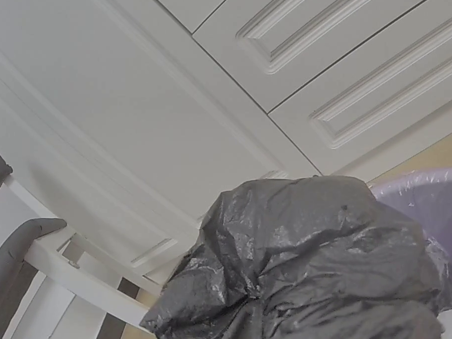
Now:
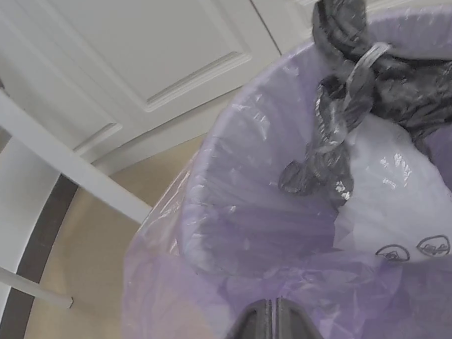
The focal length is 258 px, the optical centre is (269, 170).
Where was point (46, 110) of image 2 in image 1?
[104, 228]
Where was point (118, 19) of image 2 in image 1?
[160, 155]
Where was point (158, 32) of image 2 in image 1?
[198, 163]
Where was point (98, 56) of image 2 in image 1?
[147, 185]
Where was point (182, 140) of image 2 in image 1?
hidden
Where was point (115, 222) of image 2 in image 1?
hidden
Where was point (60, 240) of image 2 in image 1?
out of view
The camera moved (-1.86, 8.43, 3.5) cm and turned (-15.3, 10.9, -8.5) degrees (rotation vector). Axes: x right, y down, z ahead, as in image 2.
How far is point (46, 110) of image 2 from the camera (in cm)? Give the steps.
Same point in image 1: (104, 228)
Lens distortion: too large to triangulate
Estimated depth: about 57.1 cm
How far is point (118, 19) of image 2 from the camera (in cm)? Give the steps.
Same point in image 1: (160, 155)
Lens distortion: too large to triangulate
Estimated depth: about 40.2 cm
